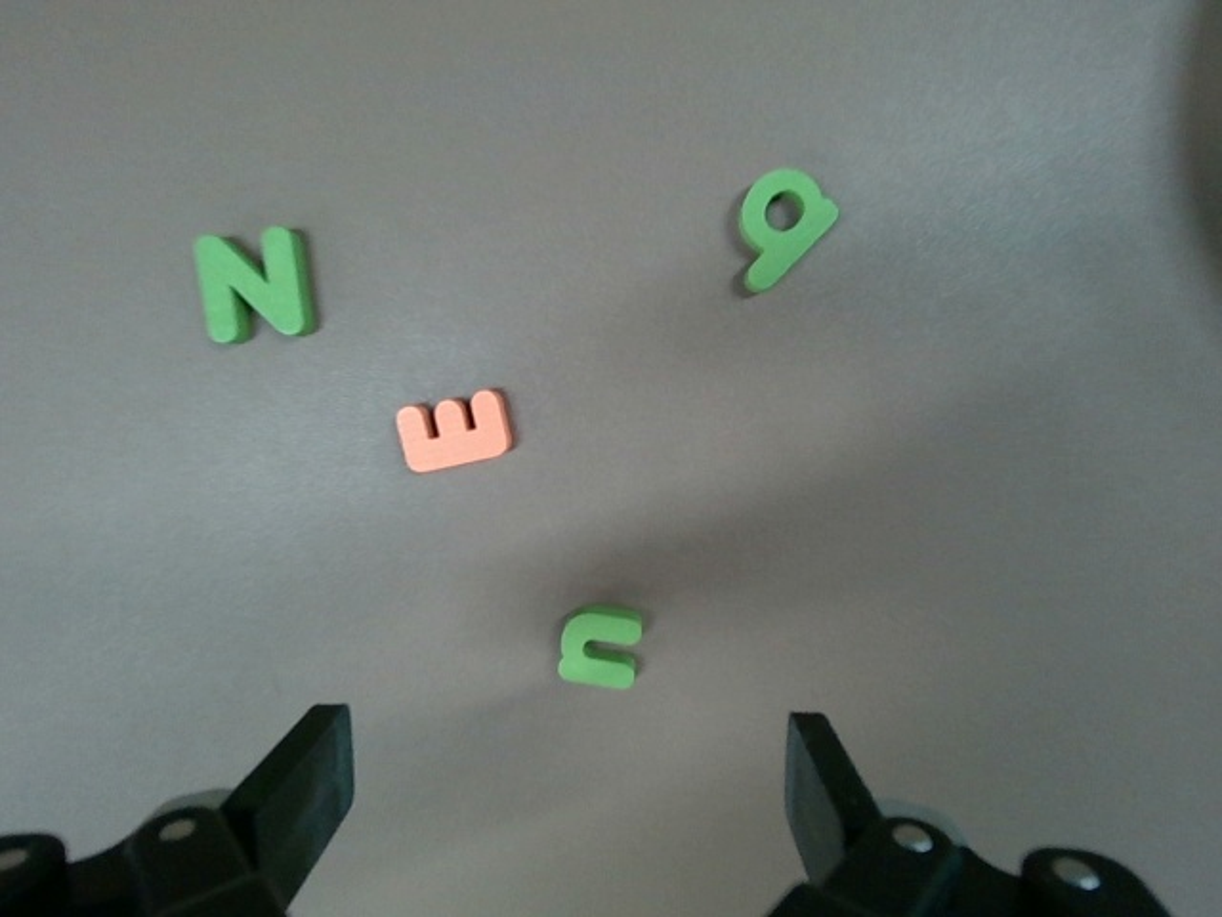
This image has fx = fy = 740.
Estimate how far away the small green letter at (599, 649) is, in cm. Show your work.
True span ~ 2.5 cm
Edge pixels: (594, 683), (606, 606)
Apparent span = sqrt((606 - 594)**2 + (683 - 606)**2) = 78 px
Distance = focal length * true span / apparent span = 740 * 2.5 / 78 = 23.7 cm
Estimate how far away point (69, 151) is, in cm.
22.0
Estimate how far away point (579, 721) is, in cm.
24.2
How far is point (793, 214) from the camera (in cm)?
21.8
